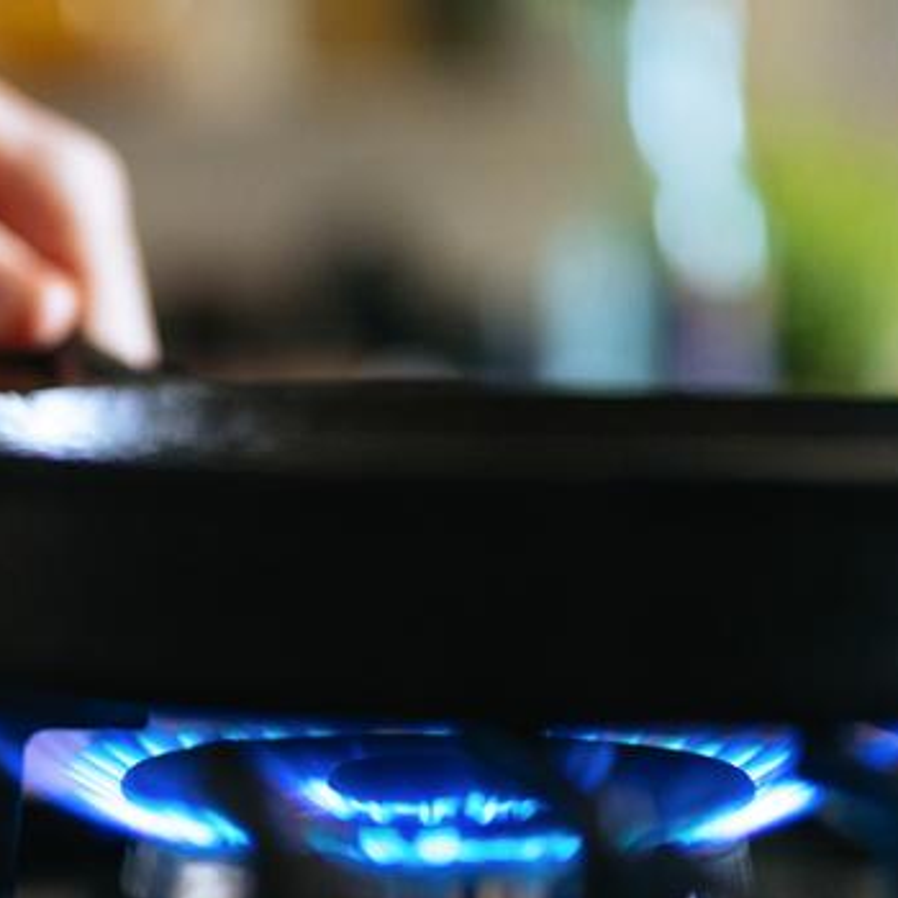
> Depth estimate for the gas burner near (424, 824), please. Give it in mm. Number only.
658
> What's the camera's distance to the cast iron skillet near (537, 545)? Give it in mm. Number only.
579
